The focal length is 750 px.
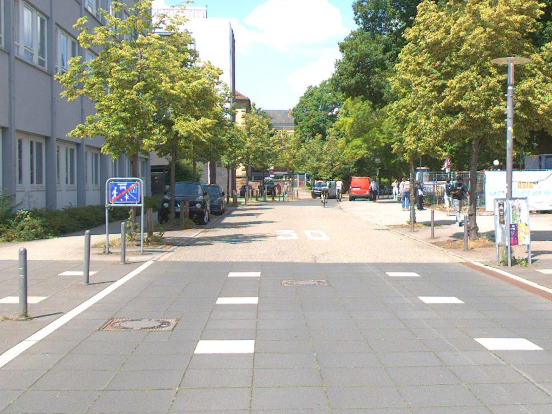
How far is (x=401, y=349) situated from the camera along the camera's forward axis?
7.16 meters

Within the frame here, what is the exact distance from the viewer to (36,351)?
7227 mm

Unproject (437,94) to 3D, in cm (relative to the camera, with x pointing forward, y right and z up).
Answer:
(1812, 397, 264)

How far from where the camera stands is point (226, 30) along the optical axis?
7634 cm

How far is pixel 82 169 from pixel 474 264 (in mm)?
22741

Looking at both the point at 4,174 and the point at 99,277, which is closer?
the point at 99,277

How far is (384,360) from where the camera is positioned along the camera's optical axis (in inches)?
267

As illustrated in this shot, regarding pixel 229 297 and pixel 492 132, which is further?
pixel 492 132

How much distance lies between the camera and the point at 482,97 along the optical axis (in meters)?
17.1

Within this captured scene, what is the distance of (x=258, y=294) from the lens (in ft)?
35.5

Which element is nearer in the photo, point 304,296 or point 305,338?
point 305,338

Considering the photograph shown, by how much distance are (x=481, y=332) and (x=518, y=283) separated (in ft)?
14.3

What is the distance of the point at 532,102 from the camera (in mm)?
17284

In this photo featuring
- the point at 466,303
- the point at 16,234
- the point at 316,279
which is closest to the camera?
the point at 466,303

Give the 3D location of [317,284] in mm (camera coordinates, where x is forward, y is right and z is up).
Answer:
(11871, 649, -1169)

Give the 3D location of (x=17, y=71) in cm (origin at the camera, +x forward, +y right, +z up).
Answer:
(2522, -837, 421)

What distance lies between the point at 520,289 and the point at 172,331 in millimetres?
5775

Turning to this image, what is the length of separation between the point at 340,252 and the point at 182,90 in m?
5.16

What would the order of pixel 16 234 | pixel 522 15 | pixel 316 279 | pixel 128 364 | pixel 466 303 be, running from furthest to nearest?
pixel 16 234
pixel 522 15
pixel 316 279
pixel 466 303
pixel 128 364

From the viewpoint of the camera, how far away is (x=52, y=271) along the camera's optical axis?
13.5 meters

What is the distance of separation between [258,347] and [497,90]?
1217 centimetres

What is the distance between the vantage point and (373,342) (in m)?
7.44

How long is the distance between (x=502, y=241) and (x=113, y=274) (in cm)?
745
